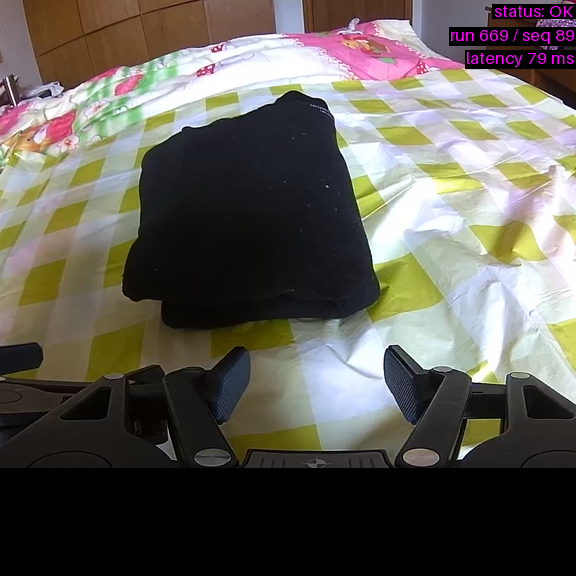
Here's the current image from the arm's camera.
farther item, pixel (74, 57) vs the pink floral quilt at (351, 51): pixel (74, 57)
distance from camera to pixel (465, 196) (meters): 0.298
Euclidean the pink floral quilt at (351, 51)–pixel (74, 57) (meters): 2.122
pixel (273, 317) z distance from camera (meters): 0.229
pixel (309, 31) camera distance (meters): 2.432
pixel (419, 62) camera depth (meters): 0.613
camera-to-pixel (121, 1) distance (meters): 1.687
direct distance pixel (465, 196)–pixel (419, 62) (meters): 0.449
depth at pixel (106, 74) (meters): 0.920
